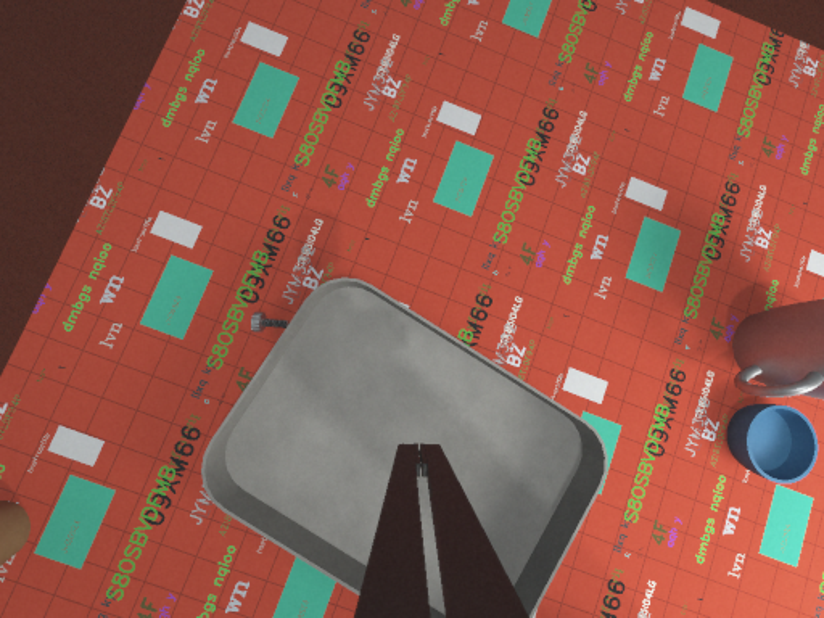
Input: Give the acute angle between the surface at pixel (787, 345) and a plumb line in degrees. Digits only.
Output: 3
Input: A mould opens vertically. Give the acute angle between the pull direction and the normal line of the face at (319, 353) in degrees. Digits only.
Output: 0
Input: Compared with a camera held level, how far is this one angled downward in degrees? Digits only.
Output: 84
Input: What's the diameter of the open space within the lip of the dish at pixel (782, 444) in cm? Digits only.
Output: 7
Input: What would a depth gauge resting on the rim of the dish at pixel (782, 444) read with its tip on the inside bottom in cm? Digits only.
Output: 2
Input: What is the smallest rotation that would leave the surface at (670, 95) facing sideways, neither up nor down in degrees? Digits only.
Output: 90
